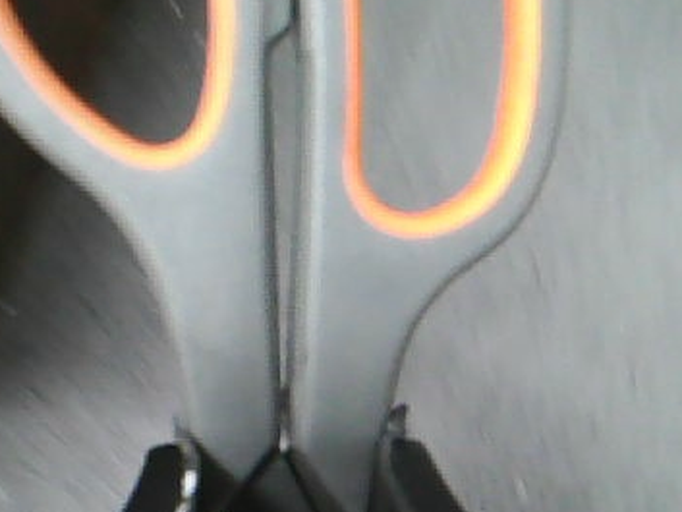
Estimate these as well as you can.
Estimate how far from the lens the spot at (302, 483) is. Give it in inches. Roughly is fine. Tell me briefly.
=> The spot at (302, 483) sits about 4 inches away.
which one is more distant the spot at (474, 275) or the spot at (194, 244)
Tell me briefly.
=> The spot at (474, 275), by depth.
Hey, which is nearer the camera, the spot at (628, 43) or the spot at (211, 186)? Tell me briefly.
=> Going with the spot at (211, 186).
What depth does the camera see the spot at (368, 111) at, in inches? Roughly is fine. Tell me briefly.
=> The camera is 15 inches from the spot at (368, 111).
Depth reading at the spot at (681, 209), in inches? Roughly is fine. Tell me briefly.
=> Depth: 15 inches.
